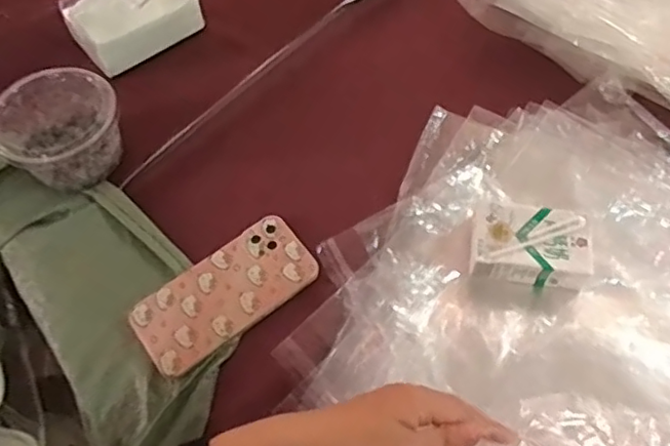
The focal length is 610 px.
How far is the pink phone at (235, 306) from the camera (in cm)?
57.4
